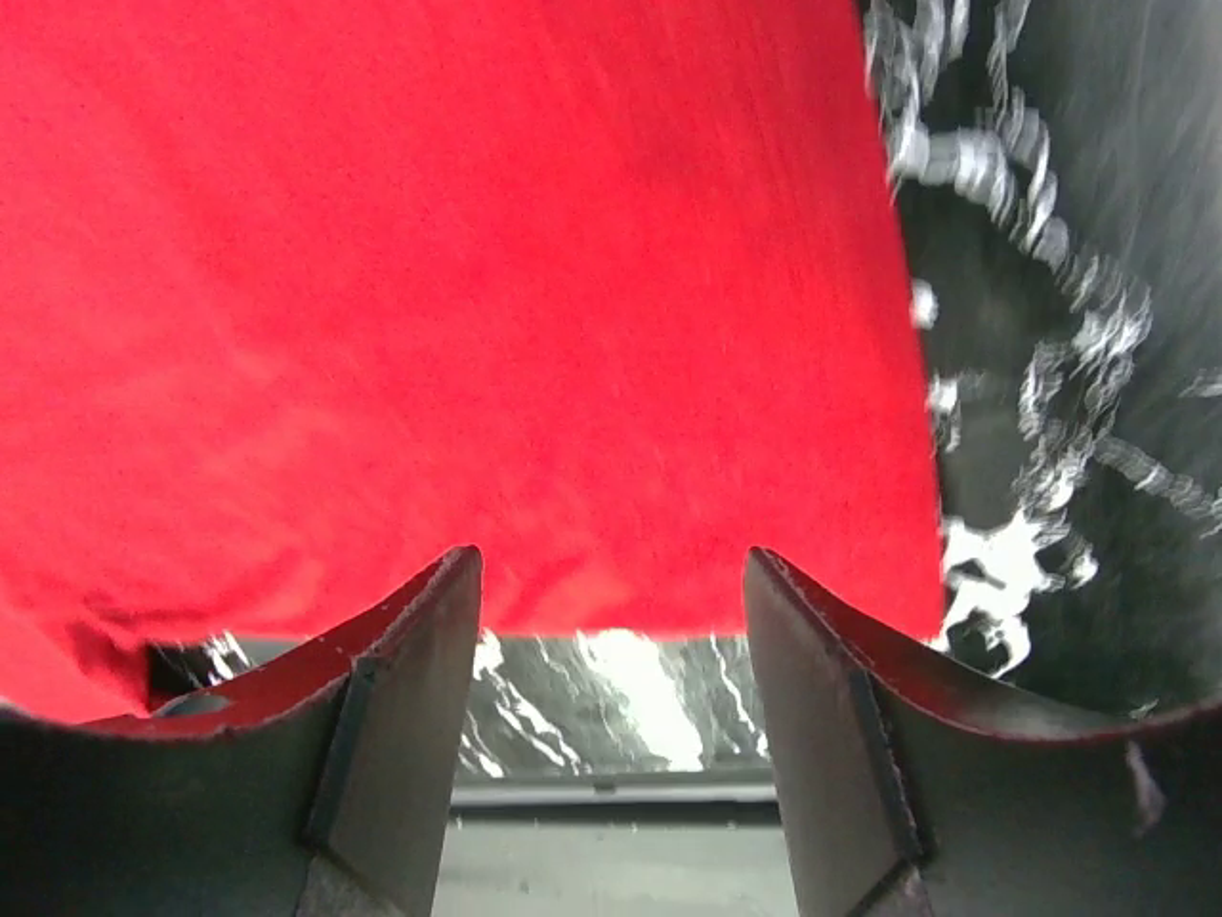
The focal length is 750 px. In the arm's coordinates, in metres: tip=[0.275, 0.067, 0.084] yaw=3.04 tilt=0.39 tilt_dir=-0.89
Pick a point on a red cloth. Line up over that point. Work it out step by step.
Red cloth: at (379, 285)
Going straight down, the gripper lands at: (686, 392)
Error right in the picture ≈ -0.090 m
Error up in the picture ≈ 0.024 m
Picture right, in the arm's axes = (cos(yaw), sin(yaw)) = (cos(3.04), sin(3.04)) = (-0.995, 0.101)
Picture up, in the arm's axes = (-sin(yaw), cos(yaw)) = (-0.101, -0.995)
Move = error right × picture right + error up × picture up = -0.090 × (-0.995, 0.101) + 0.024 × (-0.101, -0.995) = (0.087, -0.033) m
Goal = tip + move = (0.275, 0.067) + (0.087, -0.033) = (0.362, 0.034) m
Distance to move = √(0.087² + (-0.033)²) = 0.093 m
Already lined up (within 0.02 m)? 0.093 ≥ 0.02, so no
